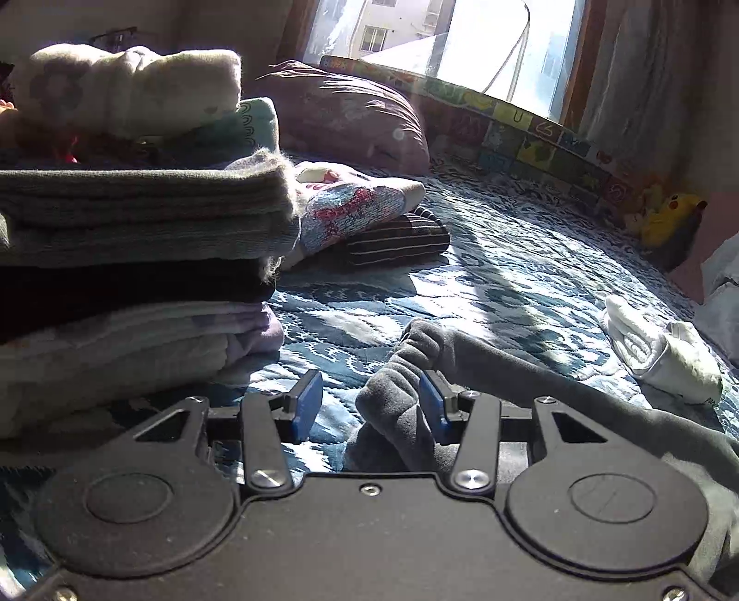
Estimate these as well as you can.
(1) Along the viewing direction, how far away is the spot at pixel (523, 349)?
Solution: 32 centimeters, roughly.
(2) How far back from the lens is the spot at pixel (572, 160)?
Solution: About 141 centimeters from the camera.
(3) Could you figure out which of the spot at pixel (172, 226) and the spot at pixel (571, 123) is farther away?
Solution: The spot at pixel (571, 123) sits farther back.
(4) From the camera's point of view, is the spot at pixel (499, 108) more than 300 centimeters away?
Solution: No
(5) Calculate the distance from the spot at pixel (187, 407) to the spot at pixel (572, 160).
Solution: About 184 centimeters, straight-line.
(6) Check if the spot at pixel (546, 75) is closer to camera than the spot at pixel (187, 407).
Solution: No
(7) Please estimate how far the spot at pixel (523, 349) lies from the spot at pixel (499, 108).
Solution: My estimate is 147 centimeters.
